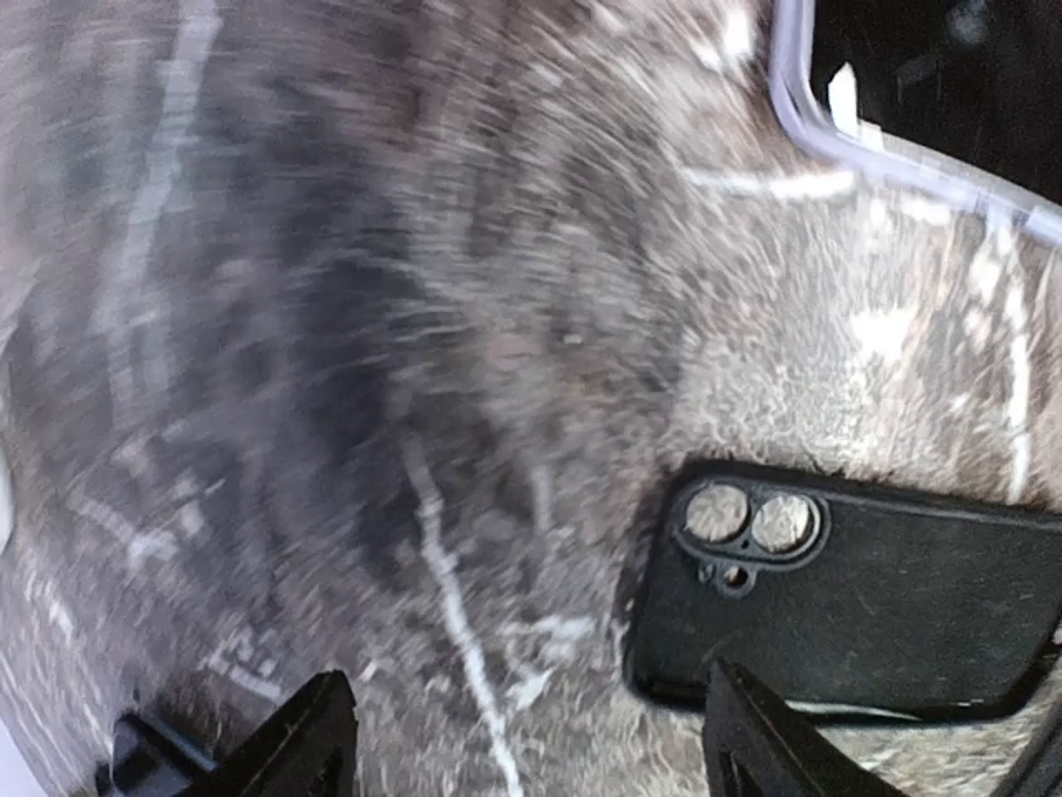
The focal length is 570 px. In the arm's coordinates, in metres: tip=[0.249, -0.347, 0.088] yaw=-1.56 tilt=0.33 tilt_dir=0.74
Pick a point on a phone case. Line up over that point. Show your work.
Phone case: pixel (908, 605)
Spot straight below the gripper: (577, 562)
Gap right in the picture ≈ 0.099 m
Gap up in the picture ≈ -0.014 m
Picture right, in the arm's axes = (cos(yaw), sin(yaw)) = (cos(-1.56), sin(-1.56)) = (0.011, -1.000)
Picture up, in the arm's axes = (-sin(yaw), cos(yaw)) = (1.000, 0.011)
Move = gap right × picture right + gap up × picture up = 0.099 × (0.011, -1.000) + (-0.014) × (1.000, 0.011) = (-0.013, -0.099) m
Goal = tip + move = (0.249, -0.347) + (-0.013, -0.099) = (0.236, -0.446) m
Length of the move = √((-0.013)² + (-0.099)²) = 0.100 m
Lined up before the move (within 0.02 m)? 0.100 ≥ 0.02, so no
